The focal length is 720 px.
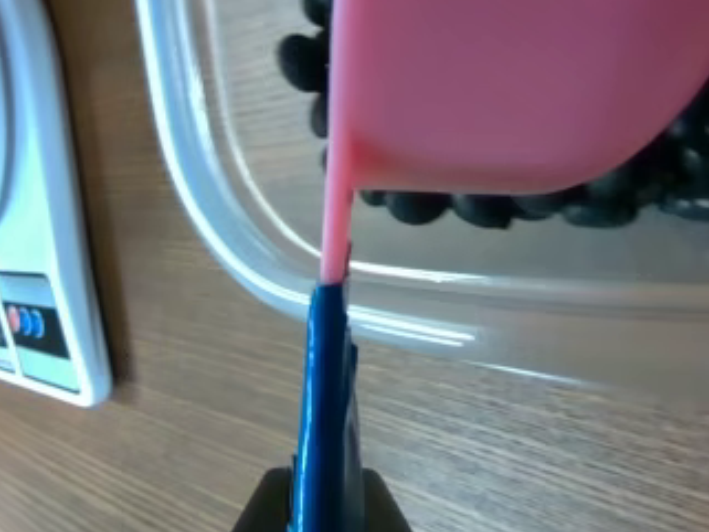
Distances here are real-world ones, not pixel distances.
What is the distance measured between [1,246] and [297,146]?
18.2 cm

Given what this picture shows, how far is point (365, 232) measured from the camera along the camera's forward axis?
198 mm

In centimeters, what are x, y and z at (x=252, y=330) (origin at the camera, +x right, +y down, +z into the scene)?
(-3.4, 2.1, 24.1)

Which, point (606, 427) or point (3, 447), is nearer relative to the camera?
point (606, 427)

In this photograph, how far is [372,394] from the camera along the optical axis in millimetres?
209

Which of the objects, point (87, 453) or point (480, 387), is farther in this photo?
point (87, 453)

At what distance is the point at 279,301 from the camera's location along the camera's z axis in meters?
0.228

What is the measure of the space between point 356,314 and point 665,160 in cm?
11.4

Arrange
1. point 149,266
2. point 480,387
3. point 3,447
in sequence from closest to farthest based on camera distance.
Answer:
1. point 480,387
2. point 149,266
3. point 3,447

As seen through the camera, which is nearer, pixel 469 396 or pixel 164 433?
pixel 469 396

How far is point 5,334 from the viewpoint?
1.142 feet

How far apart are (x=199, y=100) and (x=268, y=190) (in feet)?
0.143

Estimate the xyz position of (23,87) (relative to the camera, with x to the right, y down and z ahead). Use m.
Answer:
(-0.133, -0.072, 0.278)

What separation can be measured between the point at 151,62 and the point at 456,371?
0.154 m

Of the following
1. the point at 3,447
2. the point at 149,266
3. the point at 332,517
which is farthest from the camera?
the point at 3,447

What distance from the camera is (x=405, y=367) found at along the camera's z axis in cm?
19.8

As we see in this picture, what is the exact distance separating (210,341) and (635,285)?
15.6 centimetres

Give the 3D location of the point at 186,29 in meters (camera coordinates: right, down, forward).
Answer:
(-0.057, -0.080, 0.236)

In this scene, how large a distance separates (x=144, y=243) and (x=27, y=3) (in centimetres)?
11.0

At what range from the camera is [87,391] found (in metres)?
0.302

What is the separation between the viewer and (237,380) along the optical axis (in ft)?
0.830

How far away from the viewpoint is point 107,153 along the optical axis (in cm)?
28.6

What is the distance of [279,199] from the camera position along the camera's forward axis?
0.722 ft
